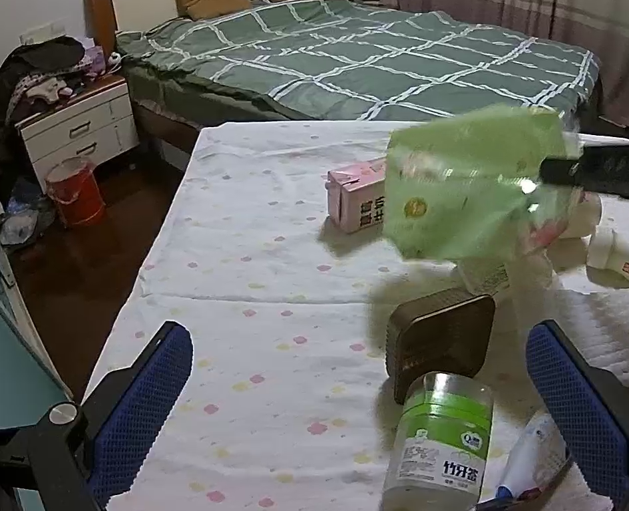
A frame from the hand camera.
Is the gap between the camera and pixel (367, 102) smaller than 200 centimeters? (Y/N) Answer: Y
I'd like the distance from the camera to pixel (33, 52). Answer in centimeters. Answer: About 136.4 centimeters
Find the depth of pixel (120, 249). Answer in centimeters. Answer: About 149.0 centimeters
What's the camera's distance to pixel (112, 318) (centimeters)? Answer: About 124.6 centimeters
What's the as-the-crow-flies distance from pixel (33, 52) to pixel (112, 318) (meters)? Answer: About 1.264 meters
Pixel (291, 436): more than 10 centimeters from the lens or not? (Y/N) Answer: Y
